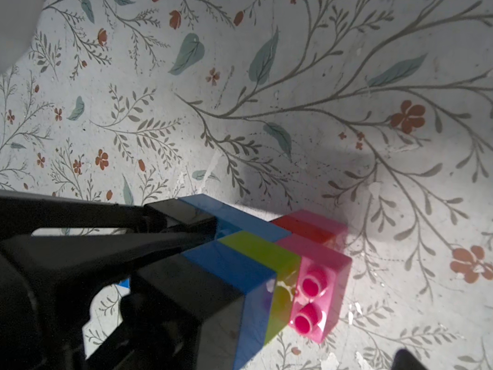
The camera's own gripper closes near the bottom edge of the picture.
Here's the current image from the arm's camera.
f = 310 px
### Moving forward 0.019 m along where it's aimed, does the hand stay short of the lime green brick? Answer yes or no.
Yes

### which direction should the robot hand go, and how much, to face the lime green brick straight on
Right by 0.001 m, up by 0.011 m

